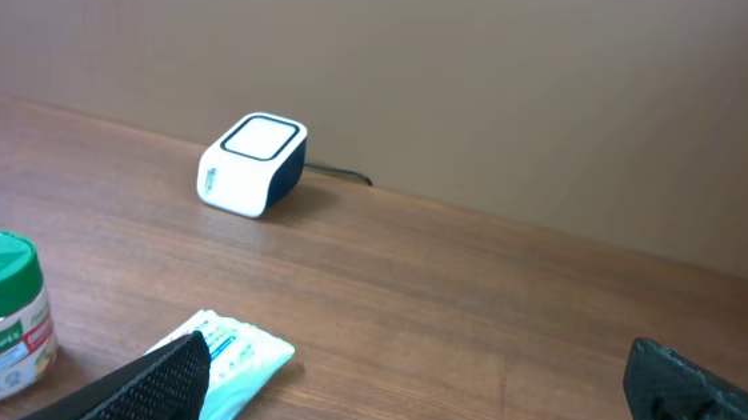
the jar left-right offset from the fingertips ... left: 8.8 inches
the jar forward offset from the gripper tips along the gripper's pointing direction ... 4.5 inches
